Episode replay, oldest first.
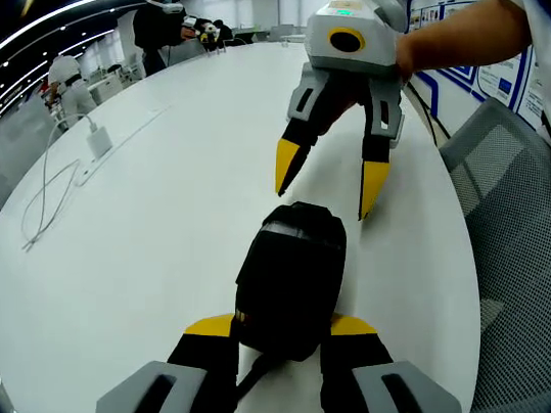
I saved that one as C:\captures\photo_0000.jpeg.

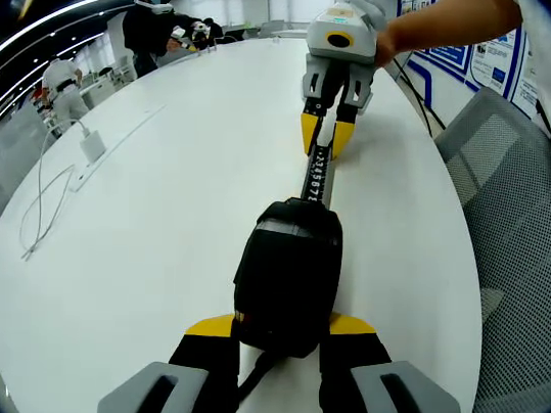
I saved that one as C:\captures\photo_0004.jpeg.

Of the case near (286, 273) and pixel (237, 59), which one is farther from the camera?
Pixel (237, 59)
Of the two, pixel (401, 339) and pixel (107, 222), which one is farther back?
Pixel (107, 222)
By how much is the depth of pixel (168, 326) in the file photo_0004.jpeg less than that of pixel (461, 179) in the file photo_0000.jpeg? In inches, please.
4.8 inches
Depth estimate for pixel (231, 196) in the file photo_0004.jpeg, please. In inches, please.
8.7 inches
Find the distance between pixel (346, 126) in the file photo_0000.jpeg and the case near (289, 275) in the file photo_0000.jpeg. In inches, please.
12.4 inches
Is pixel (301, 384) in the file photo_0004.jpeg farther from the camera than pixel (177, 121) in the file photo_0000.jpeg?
No
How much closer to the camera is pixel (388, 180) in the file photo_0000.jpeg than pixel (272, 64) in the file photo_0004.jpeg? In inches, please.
14.8 inches
